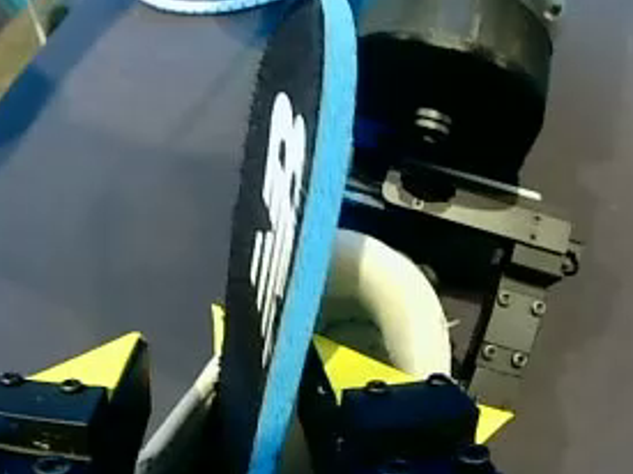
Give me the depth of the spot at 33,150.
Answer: Somewhere near 31.4 cm.
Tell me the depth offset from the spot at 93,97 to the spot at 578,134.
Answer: Close to -7.9 cm.
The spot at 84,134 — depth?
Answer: Estimated at 31.1 cm.
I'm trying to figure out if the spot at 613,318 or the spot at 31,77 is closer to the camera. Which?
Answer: the spot at 613,318
